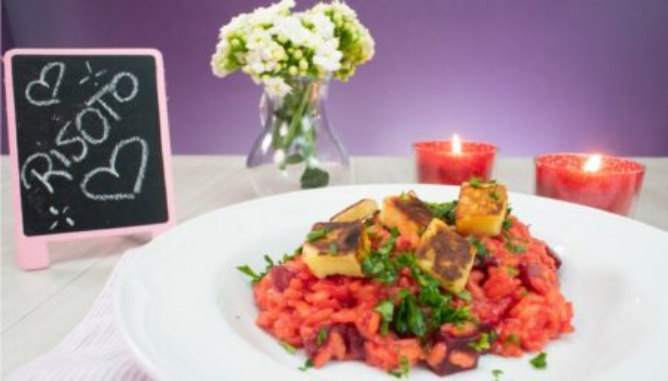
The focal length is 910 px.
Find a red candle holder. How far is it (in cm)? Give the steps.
Position in the image: (590, 180)
Opposite edges: (536, 172), (640, 187)
Span in pixels = sqrt((640 - 536)^2 + (187 - 172)^2) = 105 px
Actual span ≈ 6.1 cm
Depth = focal length * actual span / span in pixels = 910 * 6.1 / 105 = 52.9 cm
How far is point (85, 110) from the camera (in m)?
0.507
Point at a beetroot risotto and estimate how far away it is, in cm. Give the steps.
Position in the image: (417, 286)
Opposite edges: (254, 295), (557, 277)
Span in pixels = sqrt((557 - 254)^2 + (295 - 277)^2) = 304 px
Actual span ≈ 13.1 cm
Depth = focal length * actual span / span in pixels = 910 * 13.1 / 304 = 39.2 cm
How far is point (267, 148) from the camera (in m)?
0.600
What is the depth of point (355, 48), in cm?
58.9
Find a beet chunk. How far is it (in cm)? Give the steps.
Position in the image: (456, 352)
Opposite edges: (440, 374), (475, 329)
Span in pixels = sqrt((475 - 440)^2 + (374 - 329)^2) = 57 px
Actual span ≈ 2.3 cm
Depth = focal length * actual span / span in pixels = 910 * 2.3 / 57 = 36.7 cm
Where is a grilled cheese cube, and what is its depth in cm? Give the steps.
Position in the image: (446, 255)
Opposite edges: (429, 224), (462, 288)
Span in pixels = sqrt((462 - 429)^2 + (288 - 224)^2) = 72 px
Actual span ≈ 3.0 cm
Depth = focal length * actual span / span in pixels = 910 * 3.0 / 72 = 37.9 cm
